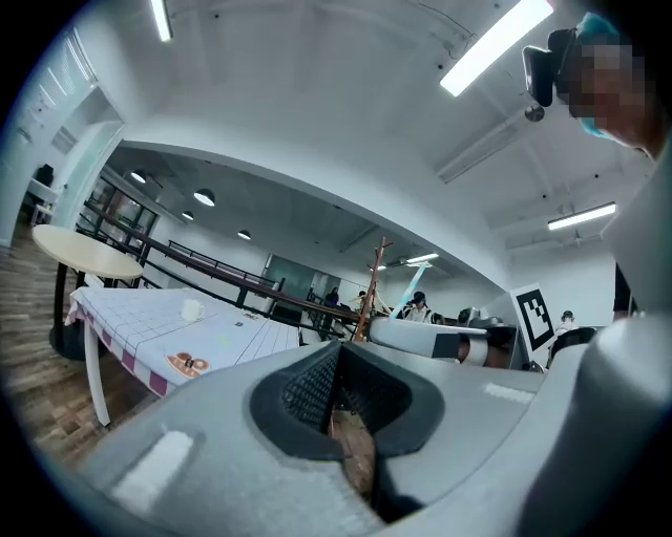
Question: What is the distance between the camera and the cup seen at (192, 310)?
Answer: About 0.572 metres

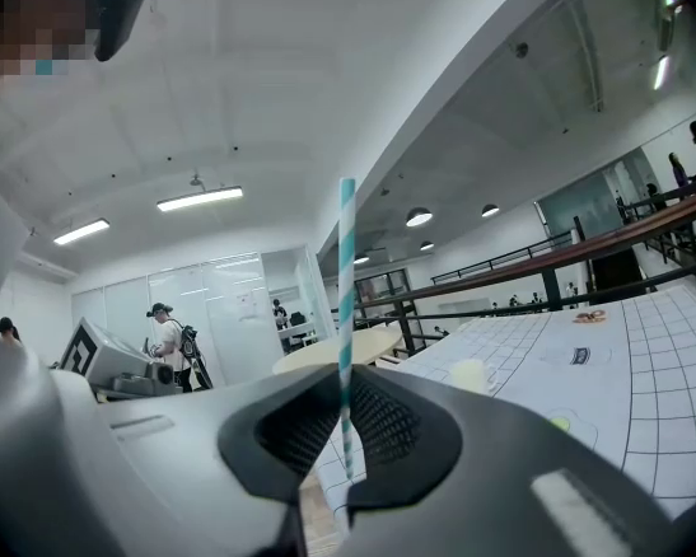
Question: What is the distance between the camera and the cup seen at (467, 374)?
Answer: About 0.366 metres

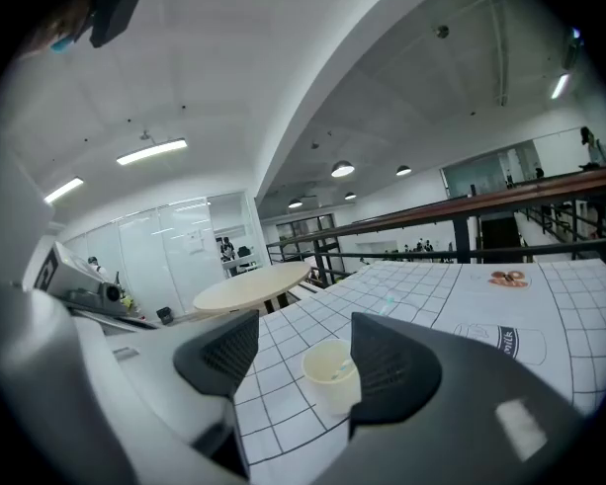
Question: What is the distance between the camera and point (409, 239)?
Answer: About 5.421 metres

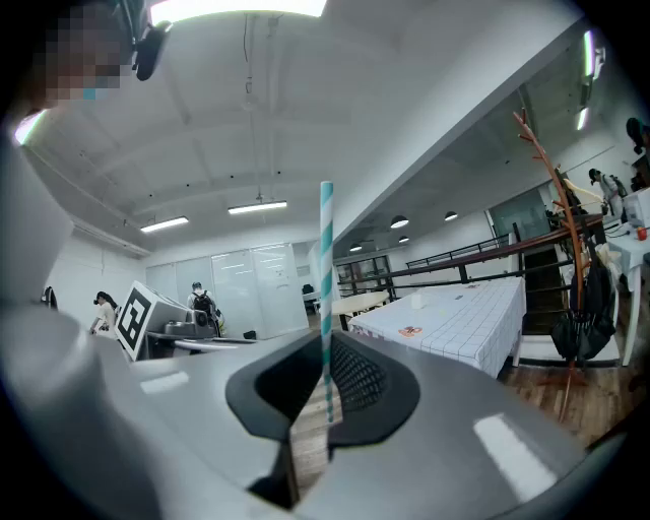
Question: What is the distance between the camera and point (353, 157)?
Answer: About 2.530 metres

